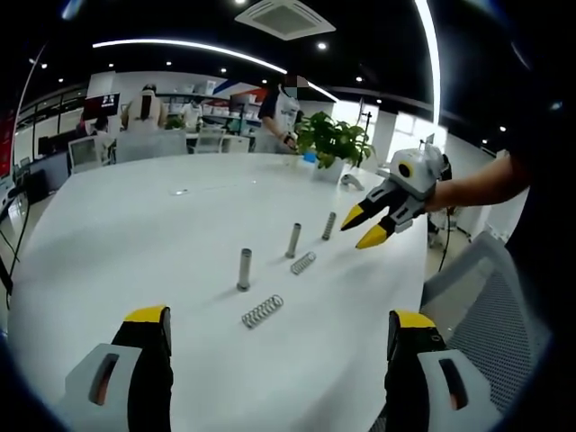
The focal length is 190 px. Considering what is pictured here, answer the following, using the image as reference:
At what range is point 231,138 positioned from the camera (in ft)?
9.014

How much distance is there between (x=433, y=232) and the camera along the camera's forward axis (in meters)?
2.783

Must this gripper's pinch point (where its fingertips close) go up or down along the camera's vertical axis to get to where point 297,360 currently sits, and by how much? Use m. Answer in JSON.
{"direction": "down", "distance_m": 0.076}

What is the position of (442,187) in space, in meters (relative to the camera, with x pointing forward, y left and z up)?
(0.251, -0.278, 0.063)

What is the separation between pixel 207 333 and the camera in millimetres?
158

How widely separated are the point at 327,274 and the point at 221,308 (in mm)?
164

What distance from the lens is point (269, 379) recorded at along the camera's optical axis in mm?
128

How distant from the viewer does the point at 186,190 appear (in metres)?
0.482

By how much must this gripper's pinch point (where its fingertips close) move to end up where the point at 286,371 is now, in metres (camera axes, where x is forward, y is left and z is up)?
(0.023, 0.003, -0.080)

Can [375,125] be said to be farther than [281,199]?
Yes

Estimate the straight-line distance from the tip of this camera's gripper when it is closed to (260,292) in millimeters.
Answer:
121

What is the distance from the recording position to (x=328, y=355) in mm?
160

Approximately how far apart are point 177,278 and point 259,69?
563.7 centimetres

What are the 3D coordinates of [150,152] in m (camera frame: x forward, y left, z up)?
(0.839, 0.781, 0.406)

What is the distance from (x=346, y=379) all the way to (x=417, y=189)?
265mm

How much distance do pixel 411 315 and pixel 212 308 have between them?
19.3 centimetres

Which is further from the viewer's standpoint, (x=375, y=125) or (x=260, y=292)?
(x=375, y=125)

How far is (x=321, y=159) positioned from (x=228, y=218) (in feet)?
1.967

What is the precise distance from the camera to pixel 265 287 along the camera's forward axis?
0.775 feet

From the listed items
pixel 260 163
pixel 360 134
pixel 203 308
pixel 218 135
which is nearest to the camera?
pixel 203 308

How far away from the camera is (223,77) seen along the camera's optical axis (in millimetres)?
3632

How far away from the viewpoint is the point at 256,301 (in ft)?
0.698

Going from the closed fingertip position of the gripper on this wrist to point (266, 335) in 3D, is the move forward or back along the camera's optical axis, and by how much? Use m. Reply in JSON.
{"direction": "forward", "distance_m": 0.058}

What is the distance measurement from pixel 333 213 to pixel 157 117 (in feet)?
7.020

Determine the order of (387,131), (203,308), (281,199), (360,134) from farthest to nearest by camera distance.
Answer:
(387,131) > (360,134) > (281,199) > (203,308)

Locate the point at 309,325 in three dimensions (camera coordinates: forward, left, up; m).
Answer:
(0.193, -0.026, -0.116)

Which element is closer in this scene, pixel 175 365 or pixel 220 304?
pixel 175 365
